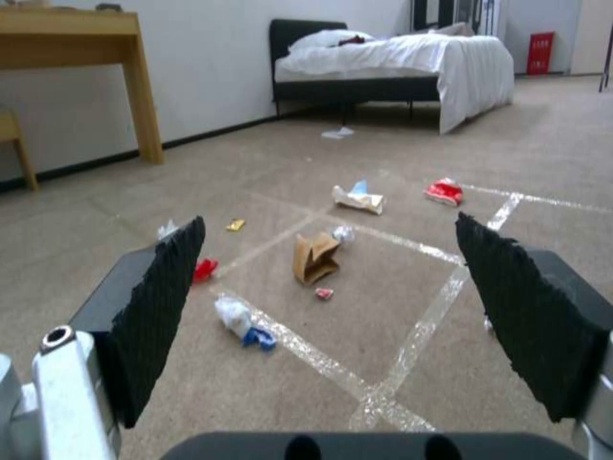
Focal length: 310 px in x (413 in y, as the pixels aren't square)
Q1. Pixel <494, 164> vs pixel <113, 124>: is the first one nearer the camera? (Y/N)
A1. Y

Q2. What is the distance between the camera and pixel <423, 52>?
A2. 239 centimeters

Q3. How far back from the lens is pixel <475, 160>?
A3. 178 centimeters

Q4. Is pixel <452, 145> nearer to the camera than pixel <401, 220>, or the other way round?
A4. Pixel <401, 220>

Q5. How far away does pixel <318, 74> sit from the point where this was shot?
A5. 310 centimeters

